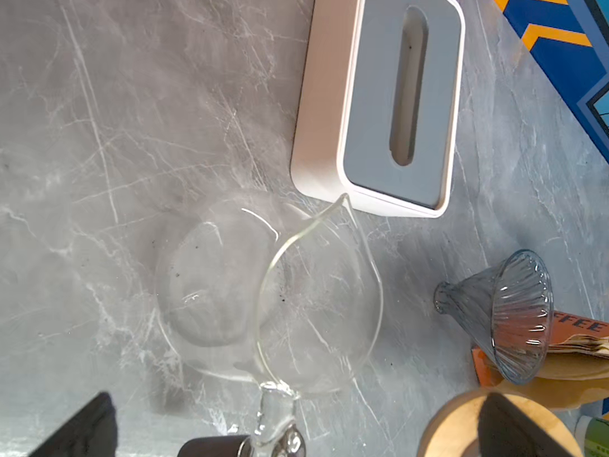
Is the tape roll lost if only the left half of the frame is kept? Yes.
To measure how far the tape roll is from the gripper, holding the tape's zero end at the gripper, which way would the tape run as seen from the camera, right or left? Right.
